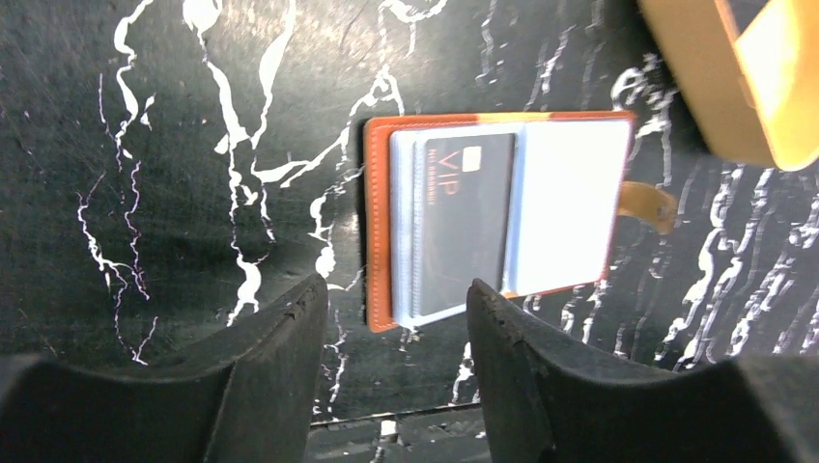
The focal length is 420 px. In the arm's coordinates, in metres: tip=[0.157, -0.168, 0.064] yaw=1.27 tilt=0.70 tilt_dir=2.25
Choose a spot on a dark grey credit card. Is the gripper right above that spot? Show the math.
Dark grey credit card: pixel (467, 161)
Where the gripper would land: (348, 242)
Offset right in the picture ≈ 0.051 m
Offset up in the picture ≈ 0.037 m
Picture right, in the arm's axes = (cos(yaw), sin(yaw)) = (cos(1.27), sin(1.27)) = (0.296, 0.955)
Picture up, in the arm's axes = (-sin(yaw), cos(yaw)) = (-0.955, 0.296)
Move = offset right × picture right + offset up × picture up = 0.051 × (0.296, 0.955) + 0.037 × (-0.955, 0.296) = (-0.020, 0.060) m
Goal = tip + move = (0.157, -0.168) + (-0.020, 0.060) = (0.137, -0.108) m
Length of the move = √((-0.020)² + 0.060²) = 0.063 m
Lined up (within 0.02 m)? 0.063 ≥ 0.02, so no
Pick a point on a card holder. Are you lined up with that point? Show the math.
Card holder: pixel (393, 212)
Where the gripper would land: (348, 242)
Offset right in the picture ≈ 0.017 m
Offset up in the picture ≈ 0.015 m
Picture right, in the arm's axes = (cos(yaw), sin(yaw)) = (cos(1.27), sin(1.27)) = (0.296, 0.955)
Picture up, in the arm's axes = (-sin(yaw), cos(yaw)) = (-0.955, 0.296)
Move = offset right × picture right + offset up × picture up = 0.017 × (0.296, 0.955) + 0.015 × (-0.955, 0.296) = (-0.009, 0.021) m
Goal = tip + move = (0.157, -0.168) + (-0.009, 0.021) = (0.148, -0.147) m
Length of the move = √((-0.009)² + 0.021²) = 0.023 m
Lined up (within 0.02 m)? 0.023 ≥ 0.02, so no
